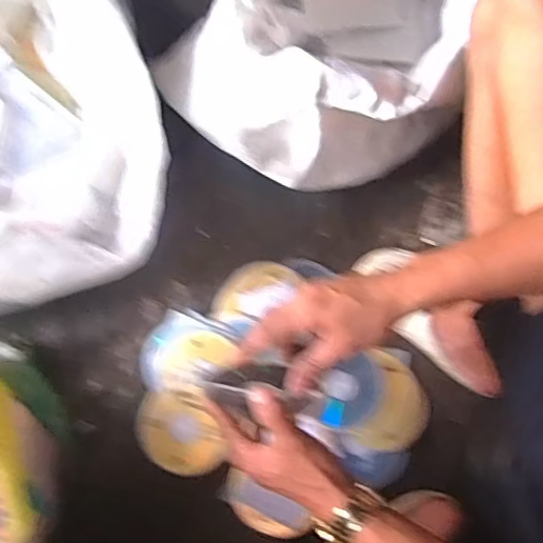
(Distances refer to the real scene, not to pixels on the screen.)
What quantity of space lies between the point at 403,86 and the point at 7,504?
574 millimetres

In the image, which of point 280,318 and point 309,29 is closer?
point 280,318

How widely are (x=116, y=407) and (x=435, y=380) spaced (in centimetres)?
46.0

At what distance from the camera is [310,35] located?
805 mm

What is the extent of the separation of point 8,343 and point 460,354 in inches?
24.48

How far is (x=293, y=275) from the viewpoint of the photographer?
0.85 metres

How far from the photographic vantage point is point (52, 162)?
0.73 m

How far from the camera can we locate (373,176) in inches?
32.64

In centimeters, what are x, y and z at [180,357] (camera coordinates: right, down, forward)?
(-12.6, 12.0, 82.5)

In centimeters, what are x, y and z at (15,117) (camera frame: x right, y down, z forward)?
(-30.8, -18.6, 71.8)

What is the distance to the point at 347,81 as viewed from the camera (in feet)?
2.00

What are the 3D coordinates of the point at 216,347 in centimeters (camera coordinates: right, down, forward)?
(-7.7, 10.7, 82.7)

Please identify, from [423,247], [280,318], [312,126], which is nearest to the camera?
[280,318]

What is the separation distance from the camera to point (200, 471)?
80.0 centimetres

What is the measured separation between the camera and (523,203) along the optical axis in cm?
53.0

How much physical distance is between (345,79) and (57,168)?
0.37 m

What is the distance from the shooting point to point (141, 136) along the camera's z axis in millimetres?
705

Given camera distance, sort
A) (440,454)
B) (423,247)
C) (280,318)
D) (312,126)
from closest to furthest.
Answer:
(280,318), (312,126), (440,454), (423,247)

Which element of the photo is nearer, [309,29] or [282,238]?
[309,29]

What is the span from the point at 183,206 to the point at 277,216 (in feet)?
0.46

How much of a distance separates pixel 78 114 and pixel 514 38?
1.693ft

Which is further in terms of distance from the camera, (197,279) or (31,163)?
(197,279)

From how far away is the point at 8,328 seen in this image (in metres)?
0.85
